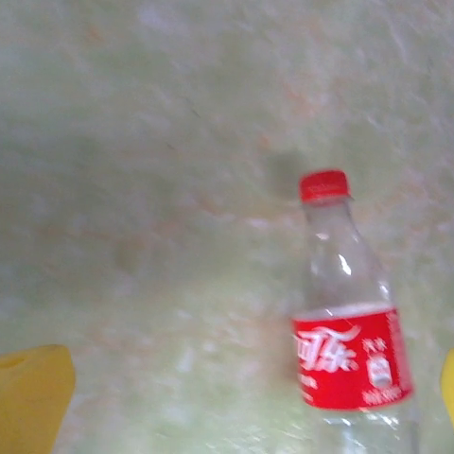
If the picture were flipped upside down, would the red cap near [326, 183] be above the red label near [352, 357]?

no

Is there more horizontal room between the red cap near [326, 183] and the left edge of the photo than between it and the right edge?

yes

